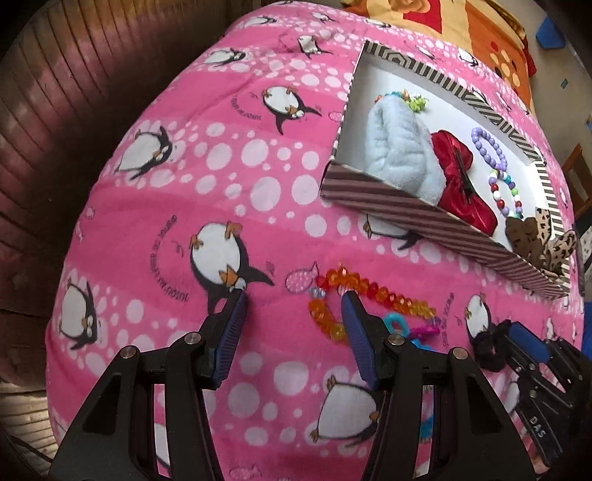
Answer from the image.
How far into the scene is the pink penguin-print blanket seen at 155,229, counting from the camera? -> 12.4 centimetres from the camera.
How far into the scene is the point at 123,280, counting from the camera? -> 11.2 centimetres from the camera.
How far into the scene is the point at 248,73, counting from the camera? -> 17.3 centimetres from the camera.
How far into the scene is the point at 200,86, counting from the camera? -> 16.2 centimetres from the camera.
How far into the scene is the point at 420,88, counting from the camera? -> 20.7 centimetres from the camera.
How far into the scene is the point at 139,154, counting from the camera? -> 13.8 centimetres from the camera.
